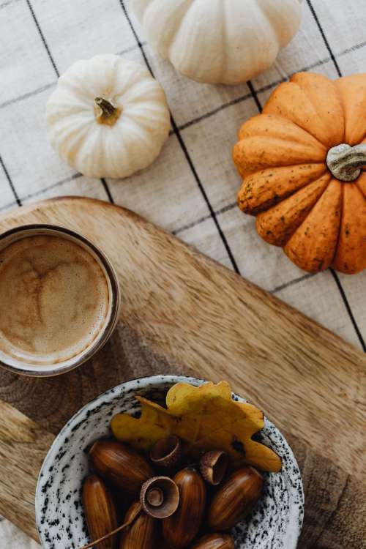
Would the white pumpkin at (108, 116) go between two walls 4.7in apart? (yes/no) Yes
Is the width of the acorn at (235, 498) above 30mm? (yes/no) No
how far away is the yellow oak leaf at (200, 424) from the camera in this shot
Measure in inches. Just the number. 16
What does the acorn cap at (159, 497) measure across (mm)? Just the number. 17
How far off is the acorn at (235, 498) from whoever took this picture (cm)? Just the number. 39
